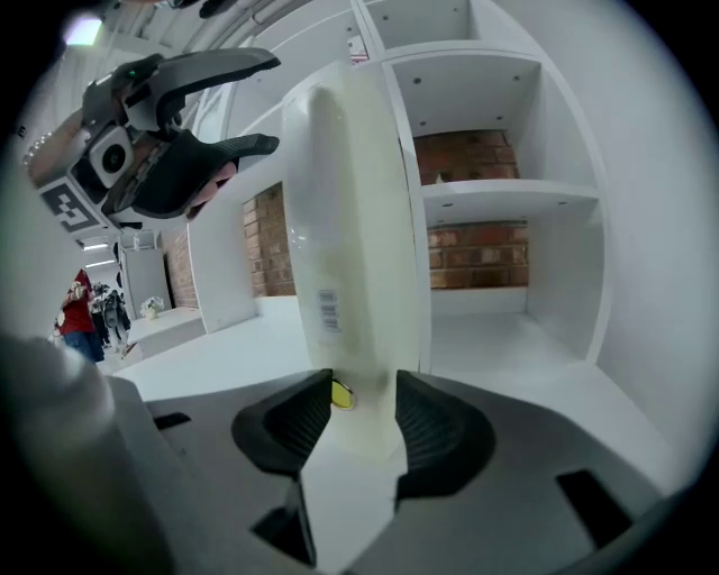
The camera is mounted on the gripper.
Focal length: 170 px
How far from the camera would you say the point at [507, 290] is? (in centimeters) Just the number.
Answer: 33.4
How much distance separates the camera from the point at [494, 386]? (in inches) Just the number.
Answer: 6.4
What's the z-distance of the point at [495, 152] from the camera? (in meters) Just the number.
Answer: 0.327
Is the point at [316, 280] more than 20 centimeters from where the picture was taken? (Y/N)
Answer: N.
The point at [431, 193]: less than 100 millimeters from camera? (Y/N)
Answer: N.
